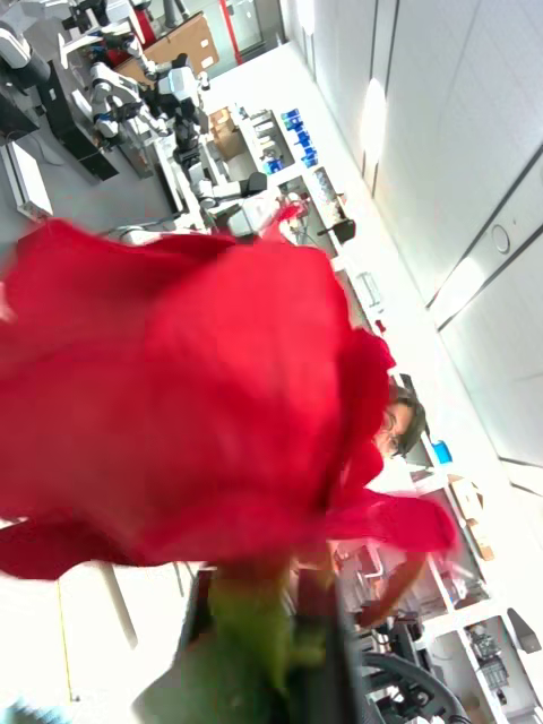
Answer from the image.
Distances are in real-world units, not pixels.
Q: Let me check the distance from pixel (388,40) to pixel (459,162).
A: about 134.0 cm
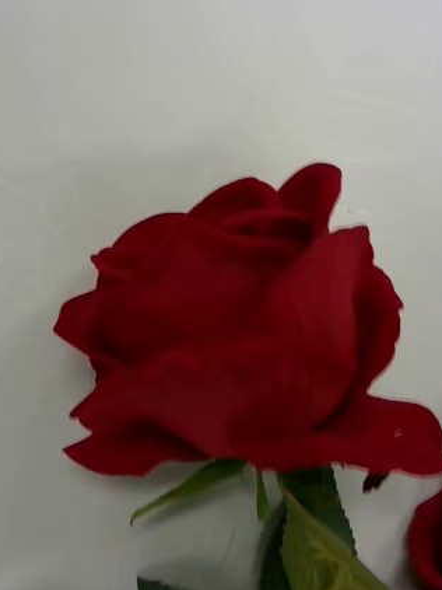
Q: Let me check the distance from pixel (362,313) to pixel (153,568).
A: about 9.1 cm
